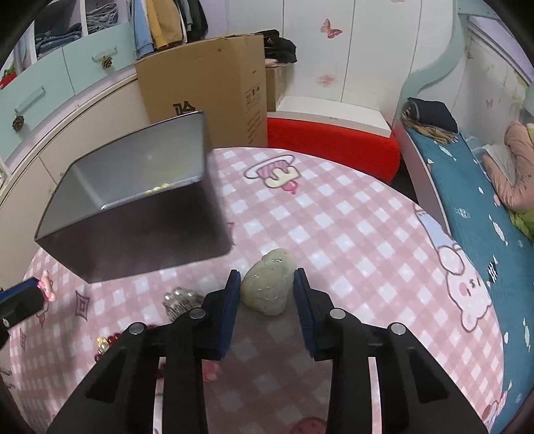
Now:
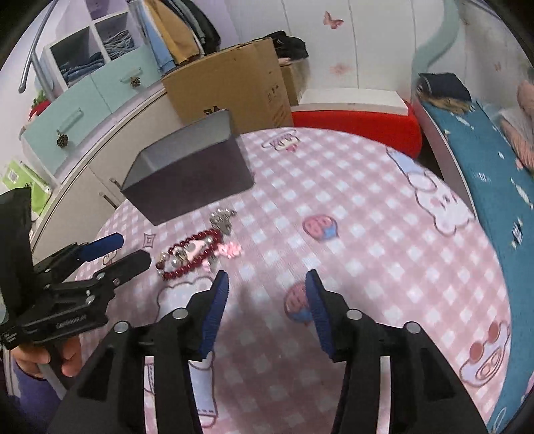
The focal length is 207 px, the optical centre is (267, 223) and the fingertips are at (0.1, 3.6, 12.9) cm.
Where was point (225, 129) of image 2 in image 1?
[197, 142]
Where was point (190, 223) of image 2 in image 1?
[135, 298]
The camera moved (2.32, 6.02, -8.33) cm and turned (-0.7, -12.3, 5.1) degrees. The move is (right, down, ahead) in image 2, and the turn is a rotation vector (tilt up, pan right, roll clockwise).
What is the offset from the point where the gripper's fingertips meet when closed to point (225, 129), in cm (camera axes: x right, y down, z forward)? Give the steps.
In image 1: (197, 142)
Lens distortion: too large to triangulate
Depth by eye: about 25.6 cm
Right of the camera: about -5.8 cm
Down from the camera: about -12.8 cm
Offset = (right, down, depth) - fingertips = (-5.8, -12.8, 25.6) - (0.1, 3.6, 12.9) = (-5.9, -16.4, 12.7) cm
Between the fingers? no
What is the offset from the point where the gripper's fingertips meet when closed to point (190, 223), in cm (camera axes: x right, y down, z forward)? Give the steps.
In image 1: (135, 298)
Lens distortion: too large to triangulate
Depth by eye: about 22.3 cm
Right of the camera: about -8.7 cm
Down from the camera: about -0.1 cm
Offset = (right, down, depth) - fingertips = (-8.7, -0.1, 22.3) - (0.1, 3.6, 12.9) = (-8.8, -3.7, 9.4) cm
Between the fingers? no
